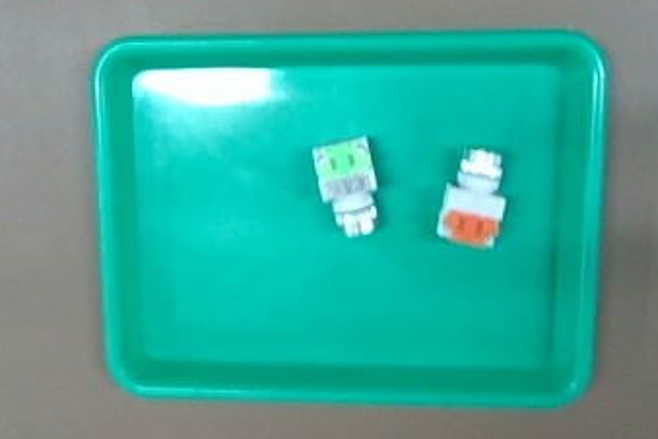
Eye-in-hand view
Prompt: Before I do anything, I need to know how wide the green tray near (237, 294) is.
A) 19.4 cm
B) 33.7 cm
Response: B)

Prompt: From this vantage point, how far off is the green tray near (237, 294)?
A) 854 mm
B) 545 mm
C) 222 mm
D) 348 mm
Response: B)

